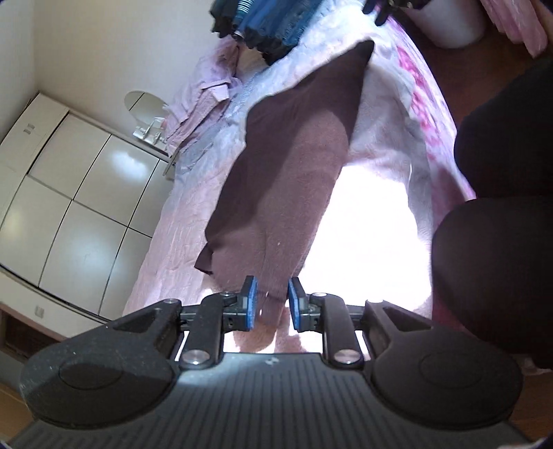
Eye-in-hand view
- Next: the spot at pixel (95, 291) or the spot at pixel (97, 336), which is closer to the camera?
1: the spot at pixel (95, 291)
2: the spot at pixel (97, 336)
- 2: the spot at pixel (97, 336)
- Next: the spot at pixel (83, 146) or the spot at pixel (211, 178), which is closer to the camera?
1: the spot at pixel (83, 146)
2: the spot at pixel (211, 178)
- 2: the spot at pixel (211, 178)
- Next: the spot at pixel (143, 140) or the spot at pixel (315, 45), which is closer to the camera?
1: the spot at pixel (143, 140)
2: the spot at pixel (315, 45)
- 2: the spot at pixel (315, 45)
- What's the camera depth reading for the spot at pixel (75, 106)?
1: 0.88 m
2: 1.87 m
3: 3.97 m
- 2: 1.87 m
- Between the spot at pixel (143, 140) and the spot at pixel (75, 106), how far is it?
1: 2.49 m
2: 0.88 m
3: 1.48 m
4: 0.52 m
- 2: 0.88 m
